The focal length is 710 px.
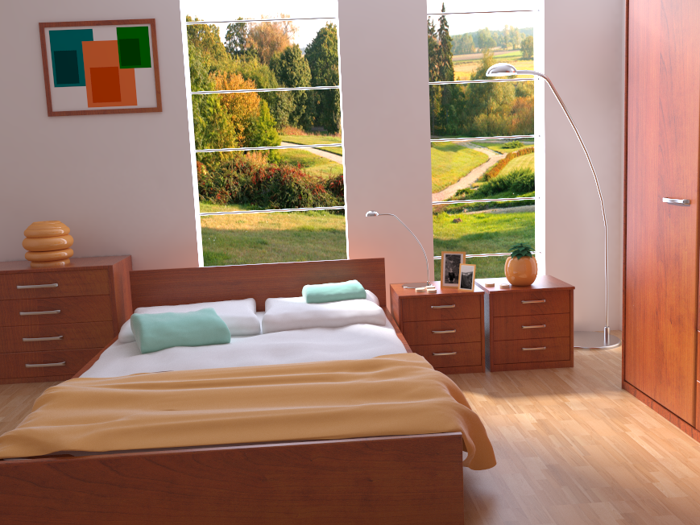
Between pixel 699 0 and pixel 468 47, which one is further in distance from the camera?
pixel 468 47

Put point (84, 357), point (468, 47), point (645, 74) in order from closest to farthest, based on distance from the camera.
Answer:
1. point (645, 74)
2. point (84, 357)
3. point (468, 47)

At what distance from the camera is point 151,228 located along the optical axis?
4176mm

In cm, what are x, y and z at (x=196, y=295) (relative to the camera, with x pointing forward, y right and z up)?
(400, -86, -19)

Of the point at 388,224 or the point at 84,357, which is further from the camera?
the point at 388,224

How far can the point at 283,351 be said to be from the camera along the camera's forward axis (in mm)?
3086

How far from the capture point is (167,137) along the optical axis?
4.11 metres

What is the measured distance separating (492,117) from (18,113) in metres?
3.73

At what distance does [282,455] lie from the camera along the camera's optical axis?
2100 mm

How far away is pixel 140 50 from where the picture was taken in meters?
4.03

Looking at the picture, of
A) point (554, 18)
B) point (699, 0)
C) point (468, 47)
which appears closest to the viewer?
point (699, 0)

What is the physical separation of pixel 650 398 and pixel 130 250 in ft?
9.45

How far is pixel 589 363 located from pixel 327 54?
3.61 metres

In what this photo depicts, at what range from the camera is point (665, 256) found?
2898 mm

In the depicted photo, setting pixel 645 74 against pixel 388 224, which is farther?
pixel 388 224

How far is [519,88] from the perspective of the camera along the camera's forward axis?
6.00 metres

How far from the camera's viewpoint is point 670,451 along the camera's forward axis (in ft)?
8.71

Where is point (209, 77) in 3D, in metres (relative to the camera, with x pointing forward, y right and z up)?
(6.04, -1.20, 1.57)

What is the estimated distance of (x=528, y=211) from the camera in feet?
20.1

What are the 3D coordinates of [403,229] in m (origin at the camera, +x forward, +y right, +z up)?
(4.27, 0.32, 0.20)

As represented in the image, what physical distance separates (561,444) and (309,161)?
4008mm

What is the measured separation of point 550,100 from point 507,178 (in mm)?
1928

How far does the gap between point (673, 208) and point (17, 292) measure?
10.5 feet
